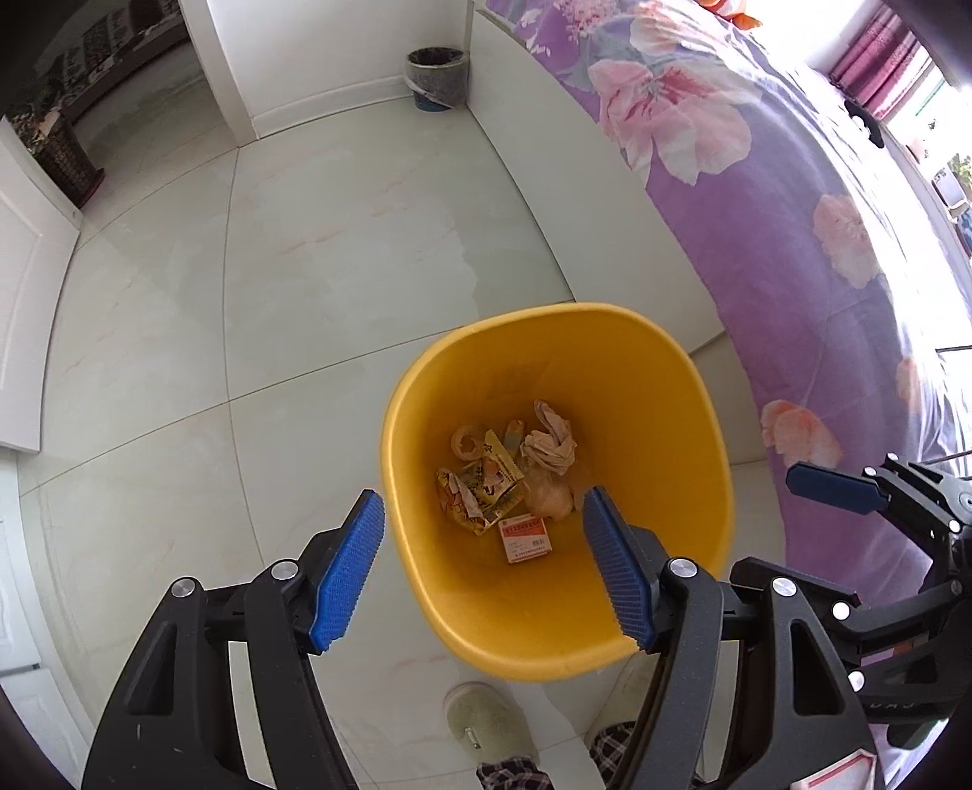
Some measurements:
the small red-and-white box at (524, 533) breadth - 0.049 m
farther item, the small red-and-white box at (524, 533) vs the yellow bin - the small red-and-white box
